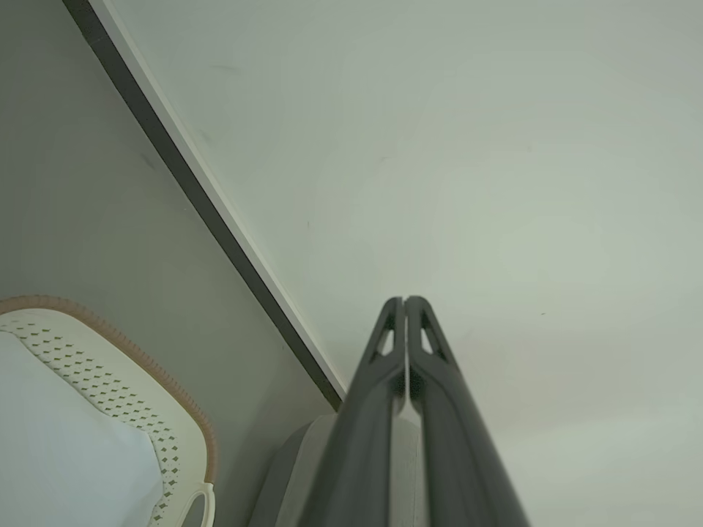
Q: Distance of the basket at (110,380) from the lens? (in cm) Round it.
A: Maybe 42 cm.
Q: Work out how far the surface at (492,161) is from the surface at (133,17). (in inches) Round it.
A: Straight line: 23 in.
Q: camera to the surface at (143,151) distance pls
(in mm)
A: The surface at (143,151) sits about 669 mm away.
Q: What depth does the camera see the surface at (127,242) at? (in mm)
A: Approximately 600 mm.
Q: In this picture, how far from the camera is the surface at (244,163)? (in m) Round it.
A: 0.67 m from the camera.
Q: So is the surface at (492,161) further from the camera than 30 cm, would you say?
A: Yep
